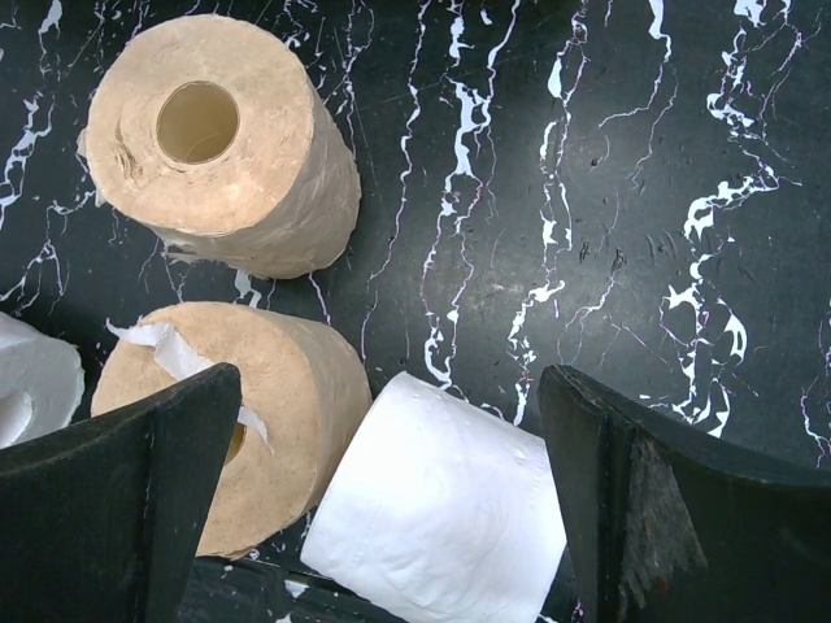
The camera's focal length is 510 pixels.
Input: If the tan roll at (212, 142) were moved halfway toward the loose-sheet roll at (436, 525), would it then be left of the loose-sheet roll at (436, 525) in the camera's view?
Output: yes
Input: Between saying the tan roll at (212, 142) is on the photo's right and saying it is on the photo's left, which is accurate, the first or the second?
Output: the second
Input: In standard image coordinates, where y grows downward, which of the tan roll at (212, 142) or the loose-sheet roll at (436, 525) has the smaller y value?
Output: the tan roll
